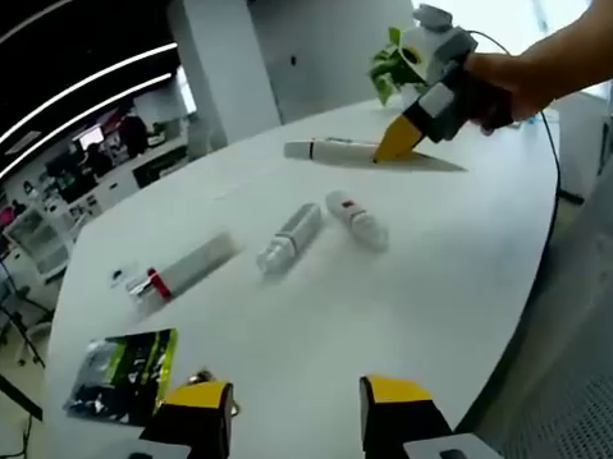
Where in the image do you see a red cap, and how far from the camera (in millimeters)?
(159, 283), 301 millimeters

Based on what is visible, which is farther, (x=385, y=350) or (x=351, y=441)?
(x=385, y=350)

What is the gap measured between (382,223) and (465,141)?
456 millimetres

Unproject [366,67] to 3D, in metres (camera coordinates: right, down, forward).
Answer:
(0.639, -1.719, 2.445)

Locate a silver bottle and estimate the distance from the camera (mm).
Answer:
(289, 238), 319 mm

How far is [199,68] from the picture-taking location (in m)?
2.401

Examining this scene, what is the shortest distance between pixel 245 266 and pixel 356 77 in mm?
2907

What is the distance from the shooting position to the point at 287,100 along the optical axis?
3507mm

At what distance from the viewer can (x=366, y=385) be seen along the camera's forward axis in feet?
0.316

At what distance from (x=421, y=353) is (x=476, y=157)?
0.485m

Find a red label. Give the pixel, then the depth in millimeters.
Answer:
(348,203), 350 millimeters

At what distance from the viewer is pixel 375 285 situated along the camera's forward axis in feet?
0.853

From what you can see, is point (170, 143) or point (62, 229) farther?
point (170, 143)

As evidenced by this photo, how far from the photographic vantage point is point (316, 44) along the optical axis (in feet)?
8.765

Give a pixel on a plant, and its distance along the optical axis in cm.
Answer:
[389, 65], 89.5 cm

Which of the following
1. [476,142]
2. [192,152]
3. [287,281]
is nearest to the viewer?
[287,281]

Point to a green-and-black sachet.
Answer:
(123,375)

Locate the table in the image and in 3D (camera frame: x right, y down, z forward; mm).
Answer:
(392,295), at (82, 62, 243)

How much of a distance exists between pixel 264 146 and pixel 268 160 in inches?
8.68

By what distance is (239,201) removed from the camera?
528 millimetres

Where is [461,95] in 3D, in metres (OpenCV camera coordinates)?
(0.142, -0.127, 0.198)

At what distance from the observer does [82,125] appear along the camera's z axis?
11.264ft

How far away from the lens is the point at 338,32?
7.886ft
